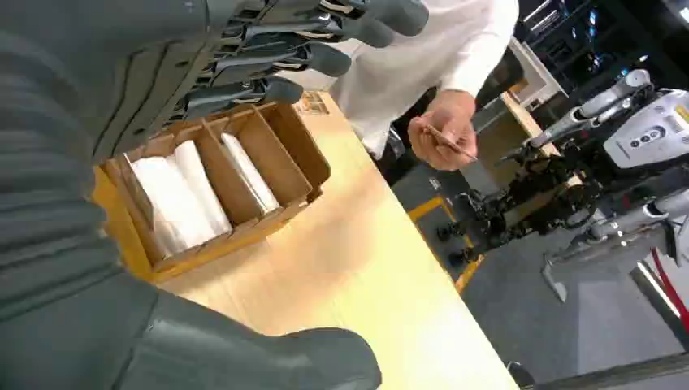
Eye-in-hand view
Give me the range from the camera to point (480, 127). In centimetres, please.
231.2

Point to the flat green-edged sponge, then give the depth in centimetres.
Not in view

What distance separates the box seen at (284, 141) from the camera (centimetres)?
33.3

